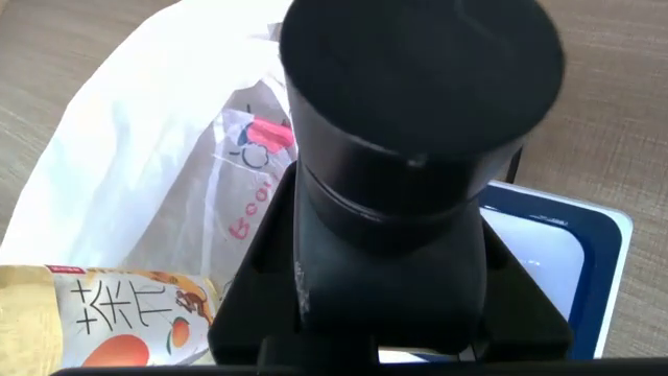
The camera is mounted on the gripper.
From the lens, the bag at pixel x=124, y=166 is about 26.3 centimetres away.
Of the scanner at pixel x=573, y=260 and the black bottle at pixel x=411, y=157, the shallower in depth is the black bottle.
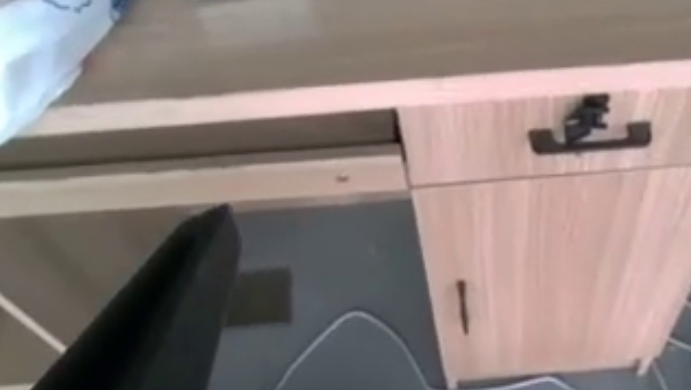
From the lens, the spot at pixel x=530, y=303 is about 83.7 centimetres away.
Of the spot at pixel x=57, y=201 and the drawer handle at pixel x=617, y=140, the shallower in depth is the drawer handle at pixel x=617, y=140.
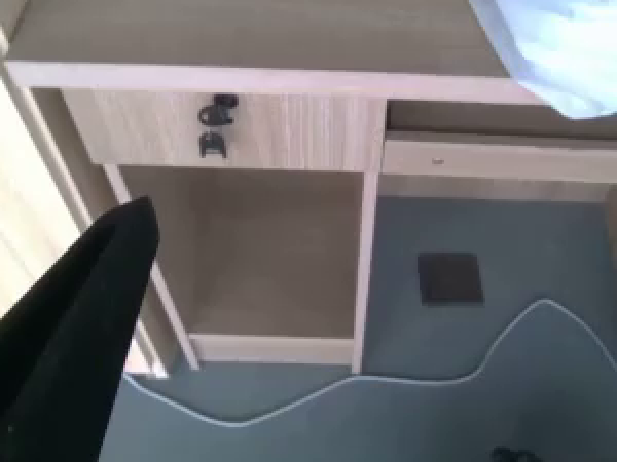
From the lens, the spot at pixel x=393, y=432 is about 109.7 centimetres away.
Of the spot at pixel x=31, y=241 and the spot at pixel x=568, y=405, the shallower in depth is the spot at pixel x=31, y=241.
